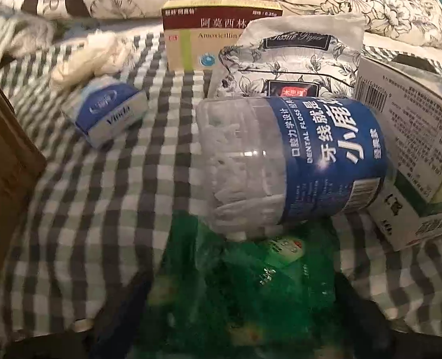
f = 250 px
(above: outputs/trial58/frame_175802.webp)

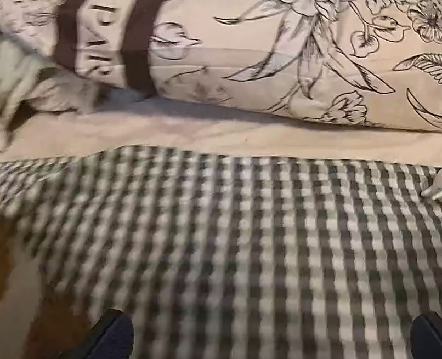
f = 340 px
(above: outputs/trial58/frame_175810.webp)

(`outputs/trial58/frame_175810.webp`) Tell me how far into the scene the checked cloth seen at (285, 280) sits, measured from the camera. 24.2 cm.
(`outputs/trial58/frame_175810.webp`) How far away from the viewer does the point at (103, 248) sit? Depth: 27.8 cm.
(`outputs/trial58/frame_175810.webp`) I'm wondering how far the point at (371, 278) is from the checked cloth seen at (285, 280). 6.9 cm
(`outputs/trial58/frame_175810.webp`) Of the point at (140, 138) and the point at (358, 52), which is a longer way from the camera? My answer is the point at (140, 138).
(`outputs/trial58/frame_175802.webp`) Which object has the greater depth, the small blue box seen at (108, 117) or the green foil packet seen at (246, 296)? The small blue box is deeper.
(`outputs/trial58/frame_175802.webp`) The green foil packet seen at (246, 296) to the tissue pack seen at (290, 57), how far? They're about 16.6 cm apart.
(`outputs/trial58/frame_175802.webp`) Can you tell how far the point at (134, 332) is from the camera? Close to 7.8 cm.
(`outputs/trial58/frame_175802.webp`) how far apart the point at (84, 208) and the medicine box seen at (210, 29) Roughly 17.7 cm in a straight line.
